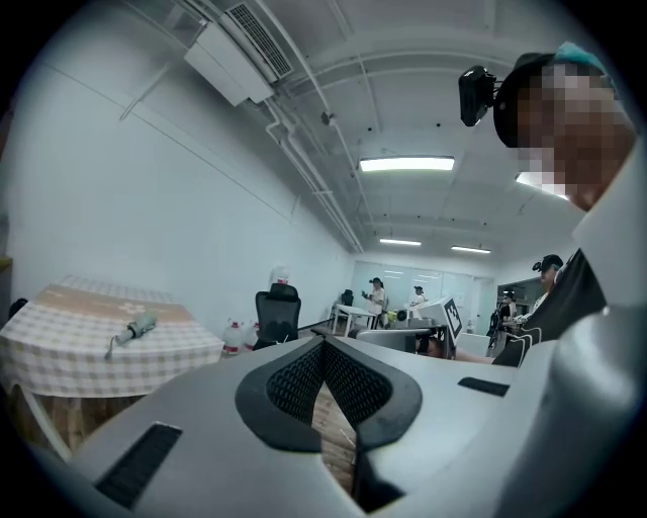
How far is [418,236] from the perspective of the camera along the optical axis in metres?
5.05

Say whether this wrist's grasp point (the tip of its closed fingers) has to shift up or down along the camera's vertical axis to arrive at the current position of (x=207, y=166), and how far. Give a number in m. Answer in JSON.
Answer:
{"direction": "up", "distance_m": 1.063}

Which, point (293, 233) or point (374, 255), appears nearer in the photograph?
point (293, 233)

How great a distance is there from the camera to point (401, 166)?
1701 millimetres

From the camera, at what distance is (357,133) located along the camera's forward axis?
2.10 m

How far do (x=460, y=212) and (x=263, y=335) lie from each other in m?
5.37

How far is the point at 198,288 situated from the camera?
1360mm

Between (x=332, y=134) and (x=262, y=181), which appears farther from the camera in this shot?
(x=332, y=134)

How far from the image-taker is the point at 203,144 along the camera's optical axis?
114.2 cm

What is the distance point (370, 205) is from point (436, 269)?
10.449 ft

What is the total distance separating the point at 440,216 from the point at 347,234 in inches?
115.56

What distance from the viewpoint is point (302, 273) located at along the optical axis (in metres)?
3.15

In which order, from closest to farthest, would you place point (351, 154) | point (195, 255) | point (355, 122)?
point (195, 255)
point (355, 122)
point (351, 154)

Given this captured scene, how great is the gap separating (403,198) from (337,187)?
1871 mm

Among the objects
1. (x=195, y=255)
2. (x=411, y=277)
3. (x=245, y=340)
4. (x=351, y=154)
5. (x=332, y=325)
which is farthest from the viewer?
(x=411, y=277)

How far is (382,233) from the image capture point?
5.38m

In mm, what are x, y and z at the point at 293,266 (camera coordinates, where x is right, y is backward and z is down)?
(-567, -2868, 133)

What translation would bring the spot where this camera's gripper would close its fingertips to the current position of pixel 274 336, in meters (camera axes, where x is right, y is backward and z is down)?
(-0.466, -1.194, 0.666)

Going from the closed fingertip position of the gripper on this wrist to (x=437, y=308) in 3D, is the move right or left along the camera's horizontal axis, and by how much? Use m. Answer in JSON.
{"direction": "right", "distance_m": 0.148}

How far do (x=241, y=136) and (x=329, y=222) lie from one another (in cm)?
284.0

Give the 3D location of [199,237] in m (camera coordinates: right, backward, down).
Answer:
(-1.296, -1.334, -0.235)

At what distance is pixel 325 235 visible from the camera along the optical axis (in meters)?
3.89

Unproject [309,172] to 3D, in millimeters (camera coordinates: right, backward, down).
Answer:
(-215, -2216, -1381)

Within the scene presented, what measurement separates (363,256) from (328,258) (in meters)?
2.04

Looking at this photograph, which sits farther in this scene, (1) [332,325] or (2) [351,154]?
(1) [332,325]

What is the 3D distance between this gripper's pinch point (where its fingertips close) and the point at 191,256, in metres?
1.79

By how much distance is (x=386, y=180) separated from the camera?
10.534 feet
